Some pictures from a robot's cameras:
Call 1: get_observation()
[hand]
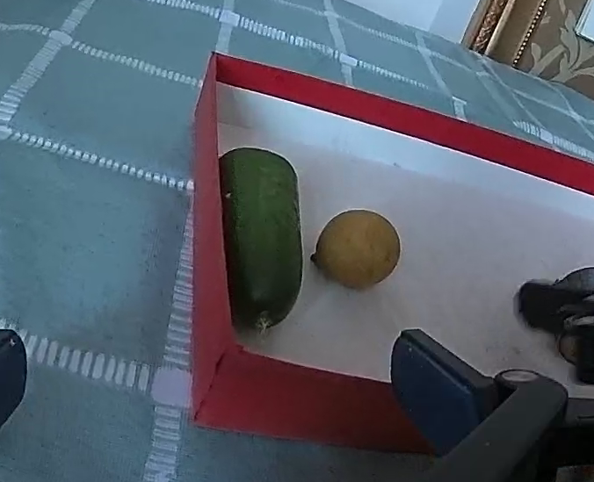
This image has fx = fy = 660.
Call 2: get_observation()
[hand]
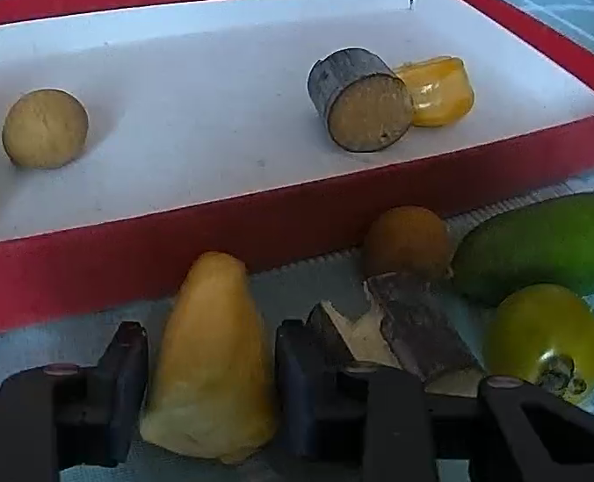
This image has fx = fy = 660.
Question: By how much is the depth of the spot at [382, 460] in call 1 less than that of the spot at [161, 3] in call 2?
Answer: 0.128 m

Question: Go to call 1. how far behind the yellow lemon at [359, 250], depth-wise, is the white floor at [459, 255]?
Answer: 0.060 m

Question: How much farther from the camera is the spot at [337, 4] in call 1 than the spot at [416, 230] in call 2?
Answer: 0.383 m

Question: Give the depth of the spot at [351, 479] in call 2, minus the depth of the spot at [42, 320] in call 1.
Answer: -0.036 m

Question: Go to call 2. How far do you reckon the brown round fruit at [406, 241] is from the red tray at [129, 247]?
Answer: 0.081 m

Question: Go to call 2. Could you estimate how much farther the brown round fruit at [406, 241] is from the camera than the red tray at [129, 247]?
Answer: 0.027 m

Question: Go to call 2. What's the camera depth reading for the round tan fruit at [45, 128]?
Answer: 0.215 m

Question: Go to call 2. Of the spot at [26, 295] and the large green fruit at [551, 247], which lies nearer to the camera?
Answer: The spot at [26, 295]

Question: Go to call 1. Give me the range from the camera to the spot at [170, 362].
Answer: 0.196 m

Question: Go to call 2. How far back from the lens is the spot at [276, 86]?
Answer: 0.300 m

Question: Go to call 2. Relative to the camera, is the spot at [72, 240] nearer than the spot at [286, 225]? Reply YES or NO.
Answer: YES

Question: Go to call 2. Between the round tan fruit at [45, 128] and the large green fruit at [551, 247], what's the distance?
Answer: 0.173 m

